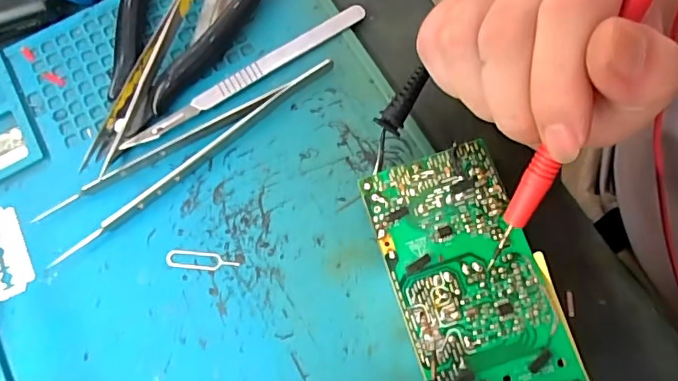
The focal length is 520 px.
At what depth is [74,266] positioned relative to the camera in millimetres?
238

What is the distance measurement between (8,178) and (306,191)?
14.2 cm

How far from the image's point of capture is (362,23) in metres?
0.264

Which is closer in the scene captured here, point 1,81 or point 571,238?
point 571,238

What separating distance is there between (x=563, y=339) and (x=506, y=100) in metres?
0.096

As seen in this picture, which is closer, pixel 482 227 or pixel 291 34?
pixel 482 227

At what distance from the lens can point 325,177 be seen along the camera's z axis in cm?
24.3

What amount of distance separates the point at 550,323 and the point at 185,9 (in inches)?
9.01

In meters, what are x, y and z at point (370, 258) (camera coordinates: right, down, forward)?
(0.014, 0.030, 0.232)

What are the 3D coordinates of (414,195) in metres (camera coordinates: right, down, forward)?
(0.032, 0.002, 0.214)

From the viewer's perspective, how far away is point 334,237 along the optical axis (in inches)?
9.26

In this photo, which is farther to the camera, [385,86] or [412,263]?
[385,86]

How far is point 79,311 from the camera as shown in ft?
0.766

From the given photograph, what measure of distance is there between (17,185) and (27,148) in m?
0.019

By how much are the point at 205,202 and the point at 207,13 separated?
102mm

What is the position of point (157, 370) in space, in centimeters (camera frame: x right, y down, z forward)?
(-7.6, 7.6, 22.4)

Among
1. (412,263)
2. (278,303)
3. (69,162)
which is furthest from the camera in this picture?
(69,162)

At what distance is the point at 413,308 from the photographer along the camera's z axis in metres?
0.202

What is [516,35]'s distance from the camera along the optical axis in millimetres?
153

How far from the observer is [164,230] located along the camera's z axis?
0.241 meters

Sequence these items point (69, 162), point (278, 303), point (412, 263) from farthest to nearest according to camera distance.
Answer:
point (69, 162) → point (278, 303) → point (412, 263)

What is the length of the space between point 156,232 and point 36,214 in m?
0.058

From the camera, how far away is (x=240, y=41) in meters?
0.266
